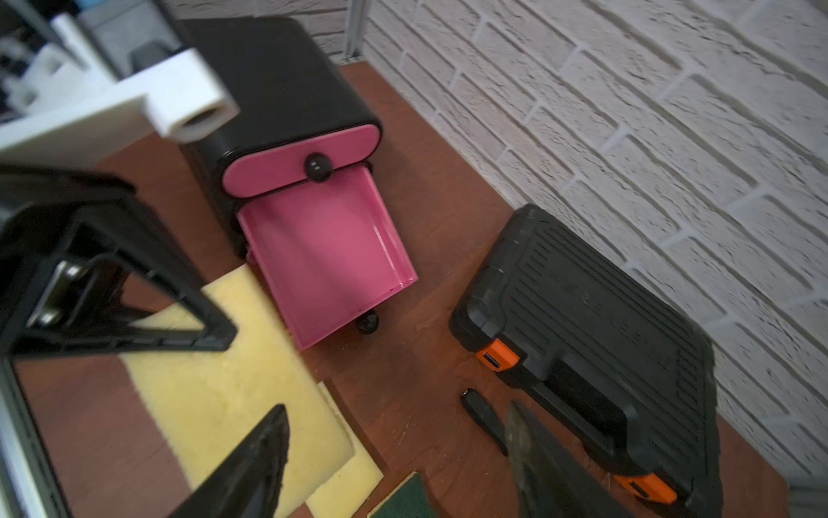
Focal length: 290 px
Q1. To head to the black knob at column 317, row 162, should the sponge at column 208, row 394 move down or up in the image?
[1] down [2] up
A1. [2]

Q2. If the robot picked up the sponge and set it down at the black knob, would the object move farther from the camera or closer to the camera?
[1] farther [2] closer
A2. [1]

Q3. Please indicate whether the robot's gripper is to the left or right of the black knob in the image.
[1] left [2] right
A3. [2]

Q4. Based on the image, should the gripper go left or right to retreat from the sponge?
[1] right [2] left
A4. [1]

